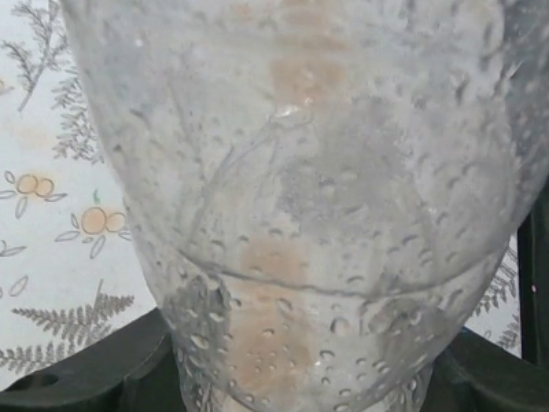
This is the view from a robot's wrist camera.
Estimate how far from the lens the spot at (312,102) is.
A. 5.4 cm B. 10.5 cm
A. 5.4 cm
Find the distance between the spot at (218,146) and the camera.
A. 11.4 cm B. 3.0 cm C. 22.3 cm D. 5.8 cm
D. 5.8 cm
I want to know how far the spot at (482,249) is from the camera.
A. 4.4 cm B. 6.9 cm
B. 6.9 cm
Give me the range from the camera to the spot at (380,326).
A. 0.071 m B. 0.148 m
A. 0.071 m
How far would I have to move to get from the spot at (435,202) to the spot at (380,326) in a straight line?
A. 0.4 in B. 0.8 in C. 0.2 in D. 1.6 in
B. 0.8 in
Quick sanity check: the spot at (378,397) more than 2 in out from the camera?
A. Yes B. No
A. Yes
